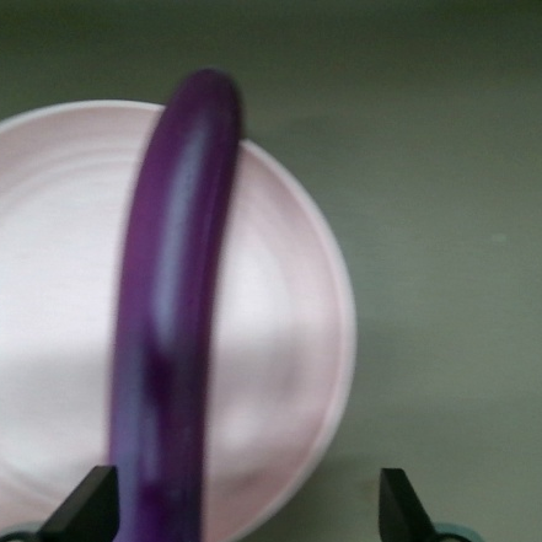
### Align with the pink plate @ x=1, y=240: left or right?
Left.

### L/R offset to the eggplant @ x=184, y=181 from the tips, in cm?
Left by 3 centimetres.

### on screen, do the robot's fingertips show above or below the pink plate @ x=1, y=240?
Below.

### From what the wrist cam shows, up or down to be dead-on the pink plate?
Up.

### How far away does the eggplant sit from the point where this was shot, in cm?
18 centimetres.

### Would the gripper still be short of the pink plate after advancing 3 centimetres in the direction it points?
Yes.

